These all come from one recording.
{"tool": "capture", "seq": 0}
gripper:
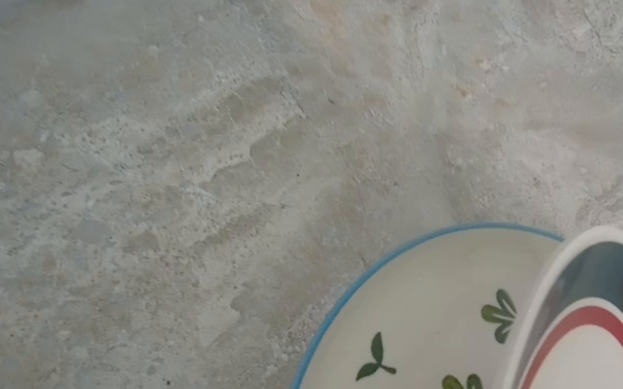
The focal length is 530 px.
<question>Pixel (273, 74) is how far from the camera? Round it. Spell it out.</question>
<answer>Eleven inches</answer>
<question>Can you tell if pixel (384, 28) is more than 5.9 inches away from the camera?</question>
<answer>Yep</answer>
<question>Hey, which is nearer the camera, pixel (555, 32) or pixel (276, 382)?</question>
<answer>Pixel (276, 382)</answer>
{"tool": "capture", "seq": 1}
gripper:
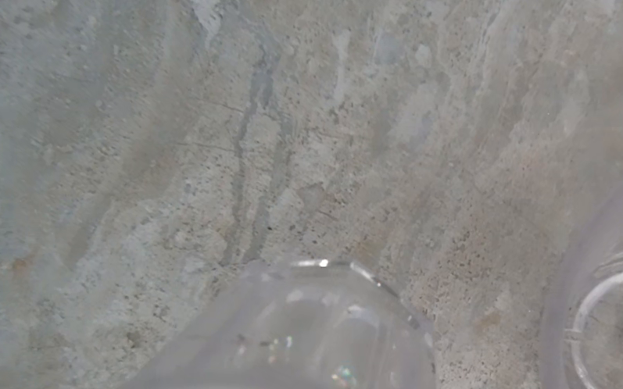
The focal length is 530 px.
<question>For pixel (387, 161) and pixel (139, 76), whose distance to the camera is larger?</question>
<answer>Pixel (139, 76)</answer>
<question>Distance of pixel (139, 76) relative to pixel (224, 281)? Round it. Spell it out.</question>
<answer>Three inches</answer>
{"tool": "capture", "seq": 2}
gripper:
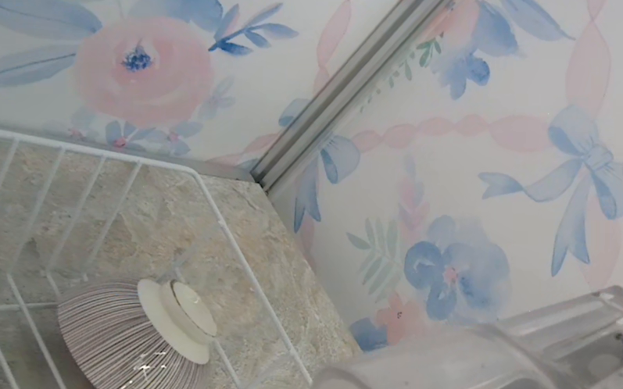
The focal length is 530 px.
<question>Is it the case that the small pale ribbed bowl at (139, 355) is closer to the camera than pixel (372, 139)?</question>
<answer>Yep</answer>
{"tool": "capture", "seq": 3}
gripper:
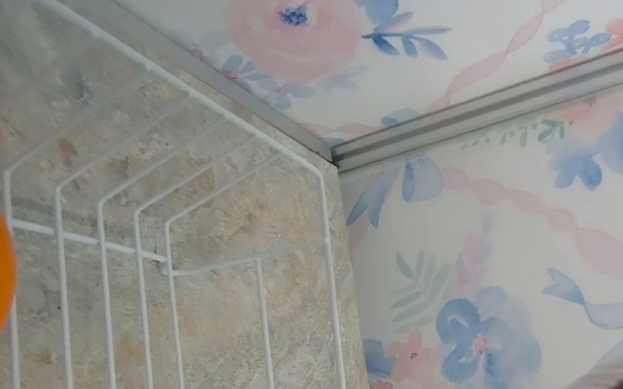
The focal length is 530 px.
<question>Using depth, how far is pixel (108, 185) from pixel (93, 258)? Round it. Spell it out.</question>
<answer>Two inches</answer>
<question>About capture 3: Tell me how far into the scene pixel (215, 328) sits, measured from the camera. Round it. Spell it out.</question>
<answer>Seventeen inches</answer>
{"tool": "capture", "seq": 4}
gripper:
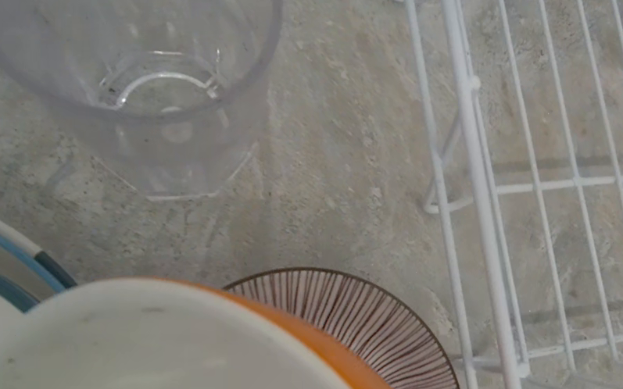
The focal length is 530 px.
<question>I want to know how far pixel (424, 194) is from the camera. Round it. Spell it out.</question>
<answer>Eleven inches</answer>
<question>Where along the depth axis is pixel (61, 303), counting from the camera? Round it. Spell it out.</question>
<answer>Four inches</answer>
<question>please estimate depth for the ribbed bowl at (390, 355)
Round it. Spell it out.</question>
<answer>Eight inches</answer>
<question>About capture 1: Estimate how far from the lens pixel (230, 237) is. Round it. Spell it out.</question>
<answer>Eight inches</answer>
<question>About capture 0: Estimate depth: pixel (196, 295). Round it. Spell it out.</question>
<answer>Eight inches</answer>
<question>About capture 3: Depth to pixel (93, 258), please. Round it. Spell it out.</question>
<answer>Fifteen inches</answer>
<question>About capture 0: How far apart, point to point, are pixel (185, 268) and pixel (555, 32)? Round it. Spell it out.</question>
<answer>Eleven inches</answer>
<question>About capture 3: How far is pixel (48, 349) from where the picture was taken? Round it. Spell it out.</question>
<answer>Thirteen inches</answer>
